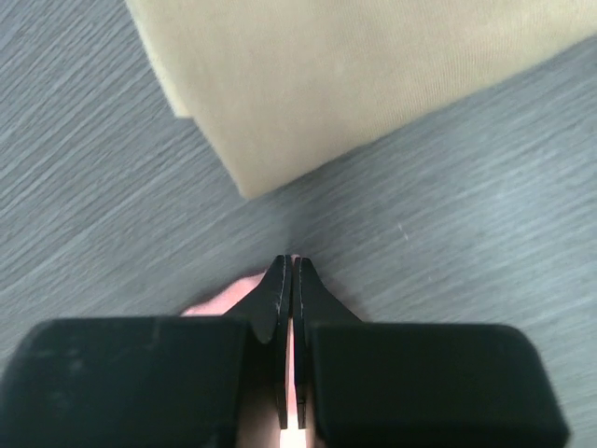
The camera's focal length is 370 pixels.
how far away is the spot at pixel (310, 34) from the camera in this shot
I need it in m.
About 0.112 m
Check whether the camera can see a folded tan t-shirt.
Yes
